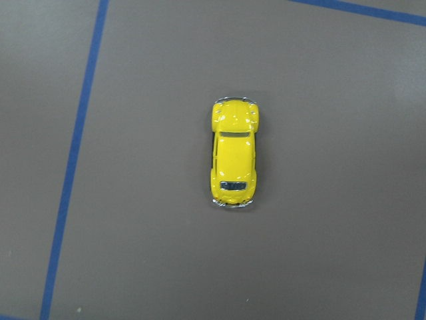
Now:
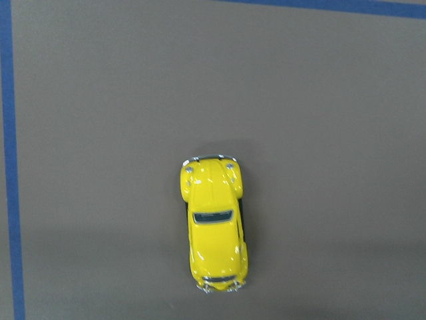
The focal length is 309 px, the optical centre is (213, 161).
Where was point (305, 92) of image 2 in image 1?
[311, 61]
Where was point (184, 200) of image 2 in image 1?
[212, 130]
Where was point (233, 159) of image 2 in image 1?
[254, 102]
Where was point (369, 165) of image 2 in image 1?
[356, 121]
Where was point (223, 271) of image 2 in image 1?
[238, 177]
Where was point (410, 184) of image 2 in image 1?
[387, 141]
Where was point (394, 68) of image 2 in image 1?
[376, 52]
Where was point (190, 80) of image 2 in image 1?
[229, 43]
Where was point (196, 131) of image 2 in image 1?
[228, 79]
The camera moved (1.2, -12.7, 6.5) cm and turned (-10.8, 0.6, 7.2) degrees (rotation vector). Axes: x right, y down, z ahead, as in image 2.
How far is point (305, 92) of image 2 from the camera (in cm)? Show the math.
In image 1: (311, 61)
Lens distortion: small
Without the rotation = (311, 61) rotated by (10.8, -0.6, -7.2) degrees = (298, -21)
Parallax in y = -21 − 92 = -113 px
Pixels from centre = -21 − 161 = -182 px
Depth = (focal length × move down − pixels from centre × move ahead) ÷ parallax = (309 × (-12.7) − (-182) × 6.5) ÷ (-113) = (-3924.3 − (-1183)) ÷ (-113) = -2741.3 ÷ (-113) = 24.3 cm
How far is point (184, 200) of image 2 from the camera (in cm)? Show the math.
In image 1: (212, 130)
Lens distortion: small
Without the rotation = (212, 130) rotated by (10.8, -0.6, -7.2) degrees = (201, 70)
Parallax in y = 70 − 200 = -130 px
Pixels from centre = 70 − 161 = -91 px
Depth = (focal length × move down − pixels from centre × move ahead) ÷ parallax = (309 × (-12.7) − (-91) × 6.5) ÷ (-130) = (-3924.3 − (-591.5)) ÷ (-130) = -3332.8 ÷ (-130) = 25.6 cm
